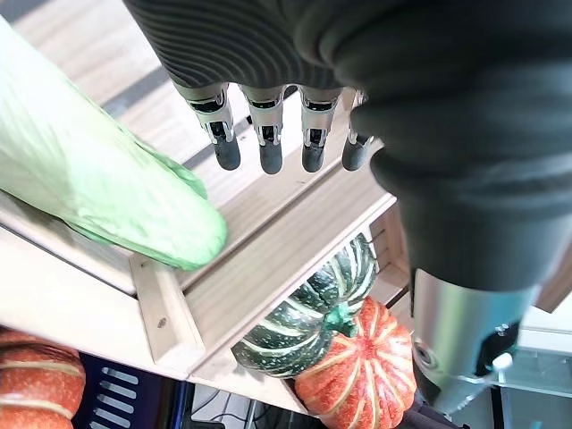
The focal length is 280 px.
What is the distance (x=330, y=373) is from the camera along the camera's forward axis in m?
0.387

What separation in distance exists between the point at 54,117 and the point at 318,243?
0.609 ft

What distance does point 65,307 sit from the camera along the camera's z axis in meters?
0.157

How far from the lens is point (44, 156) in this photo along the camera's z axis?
141 mm

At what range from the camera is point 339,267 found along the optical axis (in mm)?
274

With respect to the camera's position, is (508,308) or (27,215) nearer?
(508,308)

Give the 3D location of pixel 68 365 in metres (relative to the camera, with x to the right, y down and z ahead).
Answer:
(-0.230, 0.140, 0.288)

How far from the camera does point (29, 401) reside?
0.243m

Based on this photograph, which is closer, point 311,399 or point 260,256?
point 260,256

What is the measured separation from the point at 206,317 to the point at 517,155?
232mm

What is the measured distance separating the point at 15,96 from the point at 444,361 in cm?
19.4

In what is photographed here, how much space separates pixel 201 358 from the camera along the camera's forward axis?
21.4 cm

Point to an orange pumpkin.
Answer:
[357, 380]

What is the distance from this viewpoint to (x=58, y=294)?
0.158m

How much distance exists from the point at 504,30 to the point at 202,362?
242 millimetres

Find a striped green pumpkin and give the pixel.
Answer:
(313, 313)

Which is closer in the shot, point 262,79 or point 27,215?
point 262,79

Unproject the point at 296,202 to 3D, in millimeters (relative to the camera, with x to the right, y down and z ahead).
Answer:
(4, -28, 278)

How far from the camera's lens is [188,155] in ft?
0.865
